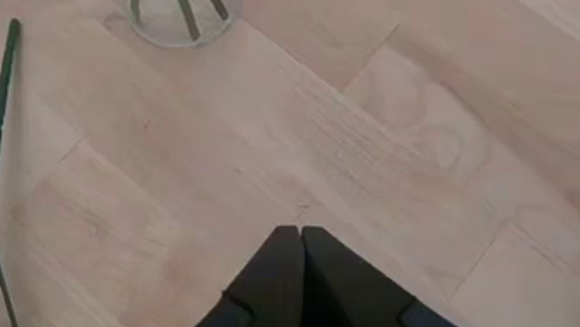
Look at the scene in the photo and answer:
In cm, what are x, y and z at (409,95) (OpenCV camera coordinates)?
(5.5, -3.2, 26.1)

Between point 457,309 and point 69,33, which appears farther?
point 69,33

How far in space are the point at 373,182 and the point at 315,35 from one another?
7.7 cm

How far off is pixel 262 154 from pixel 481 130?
3.93 inches

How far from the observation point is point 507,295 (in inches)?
9.36

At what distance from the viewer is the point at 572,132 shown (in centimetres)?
25.8

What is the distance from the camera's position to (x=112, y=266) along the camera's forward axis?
0.769 feet

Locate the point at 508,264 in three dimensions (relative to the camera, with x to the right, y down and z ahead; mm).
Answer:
(92, 42, 241)

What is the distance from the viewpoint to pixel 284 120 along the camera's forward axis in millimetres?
255

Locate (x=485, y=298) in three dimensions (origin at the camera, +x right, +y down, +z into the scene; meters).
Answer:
(0.080, 0.056, 0.237)

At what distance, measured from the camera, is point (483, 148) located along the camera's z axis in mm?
255

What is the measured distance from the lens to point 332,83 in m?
0.261

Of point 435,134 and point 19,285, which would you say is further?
point 435,134

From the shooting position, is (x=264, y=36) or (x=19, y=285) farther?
(x=264, y=36)

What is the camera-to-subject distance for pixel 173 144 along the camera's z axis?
250 mm

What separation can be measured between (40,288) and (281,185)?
0.113 metres

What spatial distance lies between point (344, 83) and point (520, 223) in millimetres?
98

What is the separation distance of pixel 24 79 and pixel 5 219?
0.068 metres

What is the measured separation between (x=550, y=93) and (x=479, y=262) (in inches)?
3.43

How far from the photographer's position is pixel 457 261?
0.241m

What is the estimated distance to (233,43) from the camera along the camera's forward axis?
10.43 inches
